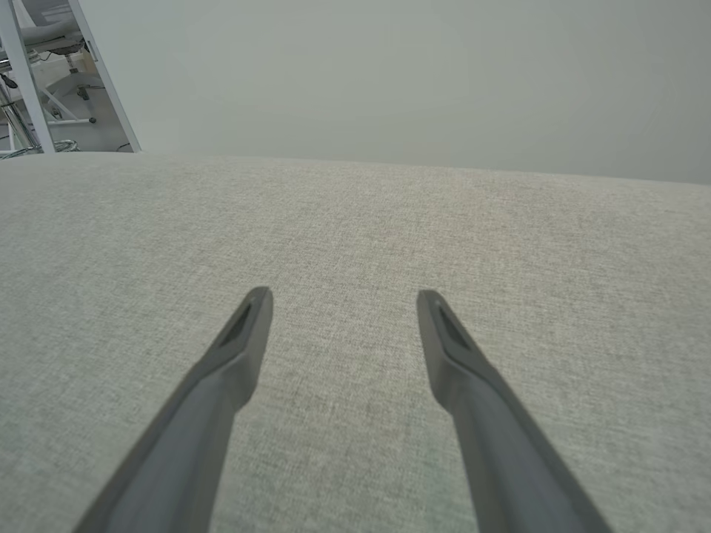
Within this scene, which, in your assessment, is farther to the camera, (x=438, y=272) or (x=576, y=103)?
(x=576, y=103)

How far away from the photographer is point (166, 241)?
8.79 inches

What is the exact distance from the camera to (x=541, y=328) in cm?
15.7

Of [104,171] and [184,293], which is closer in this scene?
[184,293]

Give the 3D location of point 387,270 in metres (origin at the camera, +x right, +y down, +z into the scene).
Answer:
(0.017, 0.002, 0.190)

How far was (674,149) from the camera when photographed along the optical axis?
1.383 ft

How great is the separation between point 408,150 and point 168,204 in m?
0.365

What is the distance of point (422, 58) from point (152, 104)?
509 millimetres

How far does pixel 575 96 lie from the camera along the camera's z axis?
1.391ft

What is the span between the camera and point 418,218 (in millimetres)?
232

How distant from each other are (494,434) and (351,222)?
0.175 m

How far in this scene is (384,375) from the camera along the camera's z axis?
0.141 m

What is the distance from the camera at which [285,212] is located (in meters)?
0.246

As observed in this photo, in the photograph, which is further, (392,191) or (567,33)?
(567,33)

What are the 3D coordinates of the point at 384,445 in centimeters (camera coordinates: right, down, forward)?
(1.0, 6.0, 12.1)

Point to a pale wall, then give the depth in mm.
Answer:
(449, 75), 453 mm

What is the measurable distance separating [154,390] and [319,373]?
0.220 feet

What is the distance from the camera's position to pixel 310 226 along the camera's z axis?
229 mm
